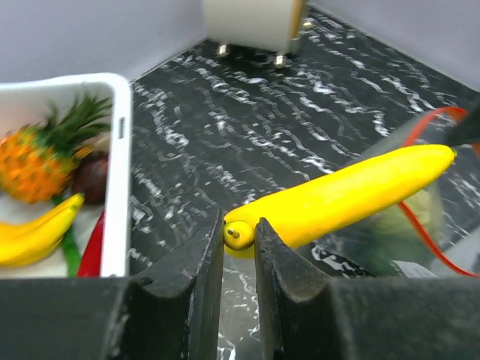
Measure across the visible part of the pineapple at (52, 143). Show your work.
Actual size ~ 17.3 cm
Edge pixels: (8, 193), (94, 97)
Size in the image = sqrt((94 - 8)**2 + (193 - 97)**2) = 129 px
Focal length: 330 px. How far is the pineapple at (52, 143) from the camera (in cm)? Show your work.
Depth = focal length * actual size / size in the image = 330 * 17.3 / 129 = 44.3 cm
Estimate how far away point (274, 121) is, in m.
0.620
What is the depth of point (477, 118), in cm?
28.3
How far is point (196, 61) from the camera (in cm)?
70.6
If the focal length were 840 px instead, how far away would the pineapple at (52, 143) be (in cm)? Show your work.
Depth = focal length * actual size / size in the image = 840 * 17.3 / 129 = 112.7 cm
